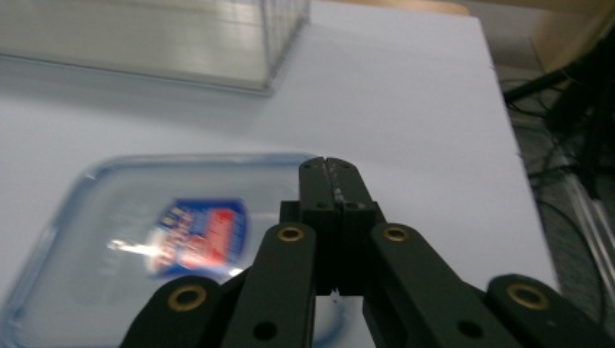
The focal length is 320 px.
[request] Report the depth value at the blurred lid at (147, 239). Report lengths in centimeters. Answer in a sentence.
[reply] The distance from the camera to the blurred lid at (147, 239) is 18.2 cm.
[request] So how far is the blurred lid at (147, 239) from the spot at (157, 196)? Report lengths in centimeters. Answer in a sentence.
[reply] The blurred lid at (147, 239) and the spot at (157, 196) sit about 3.2 cm from each other.
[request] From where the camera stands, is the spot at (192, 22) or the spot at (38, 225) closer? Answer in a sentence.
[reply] Of the spot at (192, 22) and the spot at (38, 225), the one in front from the camera's view is the spot at (38, 225).
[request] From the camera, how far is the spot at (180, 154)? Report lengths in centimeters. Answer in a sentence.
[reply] The spot at (180, 154) appears at a camera distance of 22.9 cm.
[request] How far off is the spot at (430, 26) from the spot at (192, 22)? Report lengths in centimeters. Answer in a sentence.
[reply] Measured point to point, the spot at (192, 22) and the spot at (430, 26) are 26.7 cm apart.
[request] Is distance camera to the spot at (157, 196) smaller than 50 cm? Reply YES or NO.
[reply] YES
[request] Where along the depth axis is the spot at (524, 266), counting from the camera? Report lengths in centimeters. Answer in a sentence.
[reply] Relative to the camera, the spot at (524, 266) sits at a depth of 16.8 cm.
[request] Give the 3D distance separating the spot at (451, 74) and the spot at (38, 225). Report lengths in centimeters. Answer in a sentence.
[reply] A straight line from the spot at (451, 74) to the spot at (38, 225) would be 33.9 cm long.
